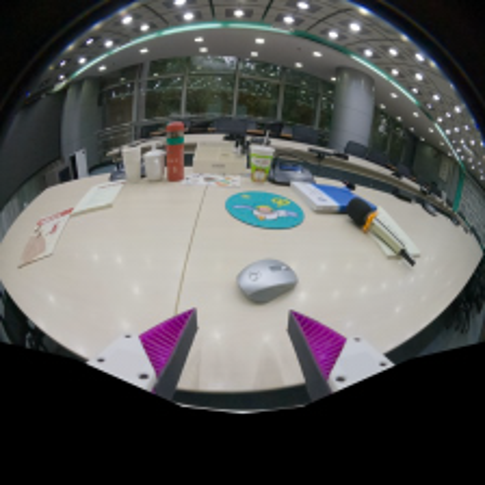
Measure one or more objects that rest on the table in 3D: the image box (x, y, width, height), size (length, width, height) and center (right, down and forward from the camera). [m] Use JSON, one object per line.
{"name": "silver computer mouse", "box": [236, 260, 63, 43], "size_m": [0.091, 0.054, 0.032], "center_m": [0.039, 0.060, 0.283]}

